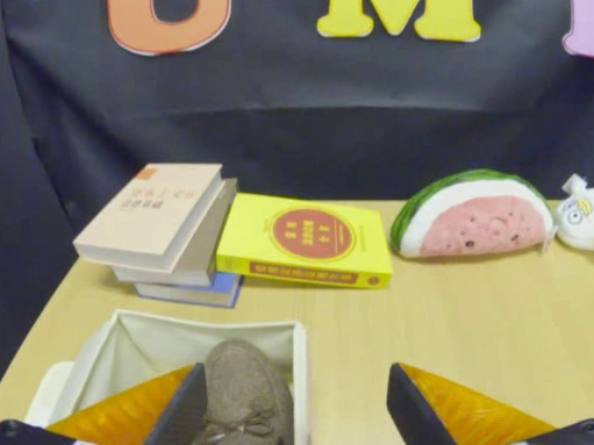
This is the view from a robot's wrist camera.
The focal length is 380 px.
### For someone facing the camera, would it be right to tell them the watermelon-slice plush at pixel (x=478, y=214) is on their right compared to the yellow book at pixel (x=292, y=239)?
no

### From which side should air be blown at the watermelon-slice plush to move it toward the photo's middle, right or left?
right

